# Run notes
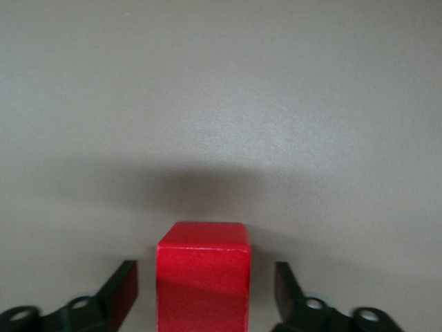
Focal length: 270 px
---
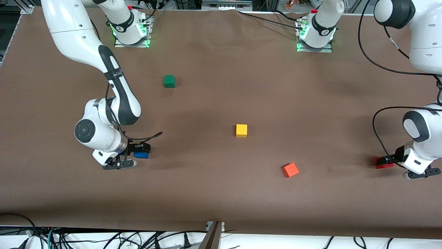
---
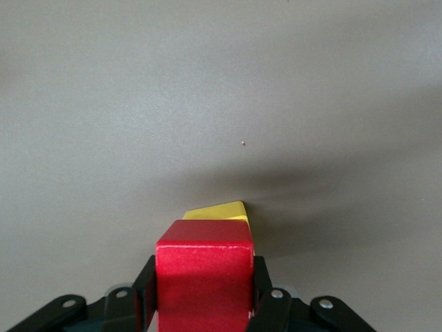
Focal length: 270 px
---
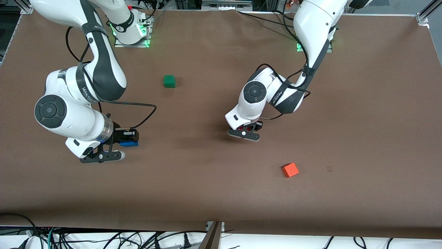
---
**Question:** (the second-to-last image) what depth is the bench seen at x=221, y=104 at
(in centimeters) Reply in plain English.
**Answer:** Roughly 22.3 centimetres.

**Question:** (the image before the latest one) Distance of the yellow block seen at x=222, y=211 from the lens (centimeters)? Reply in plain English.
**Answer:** 20.9 centimetres, roughly.

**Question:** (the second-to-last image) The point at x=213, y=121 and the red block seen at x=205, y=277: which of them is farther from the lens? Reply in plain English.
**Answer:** The point at x=213, y=121 lies farther out.

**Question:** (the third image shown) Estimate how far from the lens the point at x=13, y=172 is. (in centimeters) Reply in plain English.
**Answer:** 22.7 centimetres from the camera.

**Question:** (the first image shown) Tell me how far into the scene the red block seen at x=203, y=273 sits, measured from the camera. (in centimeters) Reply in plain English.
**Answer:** Estimated at 13.8 centimetres.

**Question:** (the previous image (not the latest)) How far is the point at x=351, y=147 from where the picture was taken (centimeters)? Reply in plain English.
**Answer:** Around 22.8 centimetres.

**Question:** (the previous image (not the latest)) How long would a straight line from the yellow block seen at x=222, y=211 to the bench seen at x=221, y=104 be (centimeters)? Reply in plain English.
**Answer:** Close to 8.9 centimetres.

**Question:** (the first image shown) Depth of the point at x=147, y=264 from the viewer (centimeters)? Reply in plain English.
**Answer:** 18.5 centimetres.

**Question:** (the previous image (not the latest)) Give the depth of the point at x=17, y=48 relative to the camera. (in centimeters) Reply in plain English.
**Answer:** Approximately 21.7 centimetres.

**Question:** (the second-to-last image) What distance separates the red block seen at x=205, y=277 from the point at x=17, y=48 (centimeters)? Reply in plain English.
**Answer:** ~23.5 centimetres

